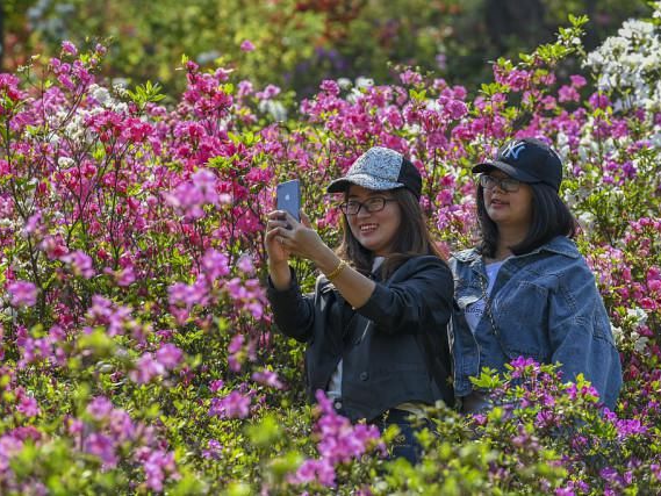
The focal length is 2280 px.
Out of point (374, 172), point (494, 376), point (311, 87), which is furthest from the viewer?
point (311, 87)

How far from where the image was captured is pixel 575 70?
25.2 metres

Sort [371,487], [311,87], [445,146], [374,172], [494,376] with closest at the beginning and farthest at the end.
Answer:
[371,487], [494,376], [374,172], [445,146], [311,87]

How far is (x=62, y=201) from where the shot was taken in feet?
30.6

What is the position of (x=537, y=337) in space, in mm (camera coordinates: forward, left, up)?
(7897, -716, -310)

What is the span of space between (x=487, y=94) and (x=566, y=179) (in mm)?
581

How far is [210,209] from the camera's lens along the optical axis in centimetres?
889

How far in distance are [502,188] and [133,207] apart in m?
1.64

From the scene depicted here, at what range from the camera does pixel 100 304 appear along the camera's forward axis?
5.30 meters

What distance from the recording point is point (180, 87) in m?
26.1

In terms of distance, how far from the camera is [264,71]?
94.1 ft

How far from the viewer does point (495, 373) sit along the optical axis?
7159 mm

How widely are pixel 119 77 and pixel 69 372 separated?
74.3 feet

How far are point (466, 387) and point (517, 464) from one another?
5.75 feet

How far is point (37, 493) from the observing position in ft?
15.0

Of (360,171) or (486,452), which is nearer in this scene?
(486,452)

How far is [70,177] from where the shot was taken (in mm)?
9166

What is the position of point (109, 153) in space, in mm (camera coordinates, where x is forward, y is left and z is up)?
(8939, 864, 368)

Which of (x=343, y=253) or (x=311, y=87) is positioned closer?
(x=343, y=253)

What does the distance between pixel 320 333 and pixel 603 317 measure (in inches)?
41.3

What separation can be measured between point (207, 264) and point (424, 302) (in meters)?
2.09

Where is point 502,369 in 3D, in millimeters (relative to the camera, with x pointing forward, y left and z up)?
(7882, -594, -421)
